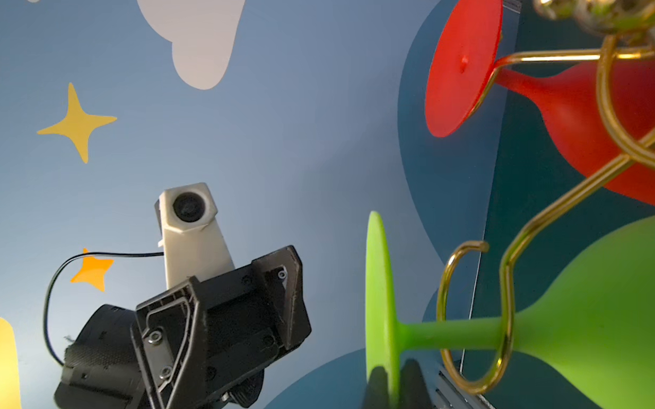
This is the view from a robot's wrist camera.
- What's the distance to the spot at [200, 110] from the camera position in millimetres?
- Roughly 630 millimetres
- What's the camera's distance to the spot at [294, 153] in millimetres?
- Roughly 653 millimetres
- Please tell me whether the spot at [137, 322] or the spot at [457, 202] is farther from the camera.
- The spot at [457, 202]
